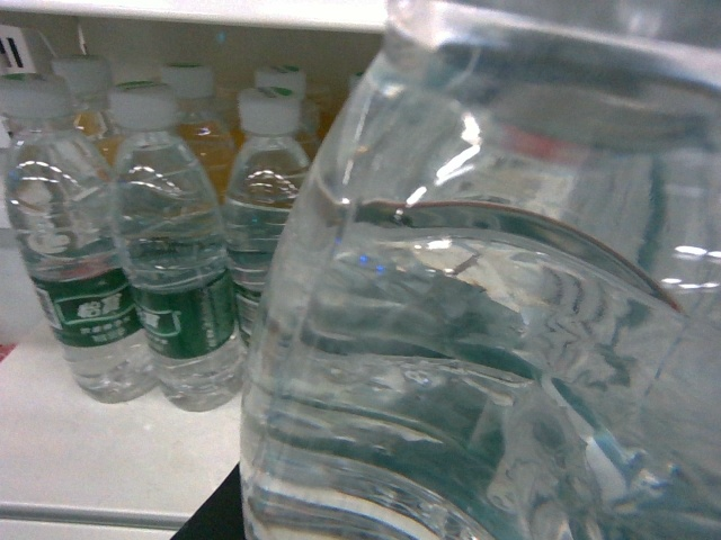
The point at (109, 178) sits 26.4 centimetres from the camera.
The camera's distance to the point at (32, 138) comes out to 24.1 centimetres.
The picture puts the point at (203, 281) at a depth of 27.4 centimetres.
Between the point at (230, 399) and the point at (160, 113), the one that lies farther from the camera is the point at (230, 399).
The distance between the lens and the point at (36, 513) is 27.2 centimetres.
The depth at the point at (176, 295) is 26.8 centimetres.
